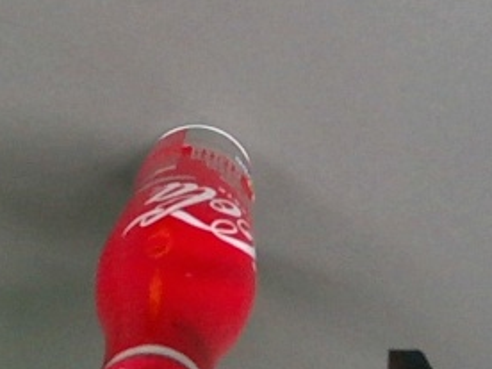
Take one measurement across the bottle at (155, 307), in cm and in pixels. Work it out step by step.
Real size ≈ 4.1 cm
Edges: (96, 288), (238, 334)
Size in pixels = √((238 - 96)² + (334 - 288)²) = 149 px
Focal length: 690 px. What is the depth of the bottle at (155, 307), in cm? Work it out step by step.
Distance = focal length × real size / size in pixels = 690 × 4.1 / 149 = 19.0 cm
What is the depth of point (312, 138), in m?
0.317
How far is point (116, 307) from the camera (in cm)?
17.4
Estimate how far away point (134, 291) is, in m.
0.177
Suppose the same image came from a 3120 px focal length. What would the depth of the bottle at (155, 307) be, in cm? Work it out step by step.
Distance = focal length × real size / size in pixels = 3120 × 4.1 / 149 = 85.9 cm
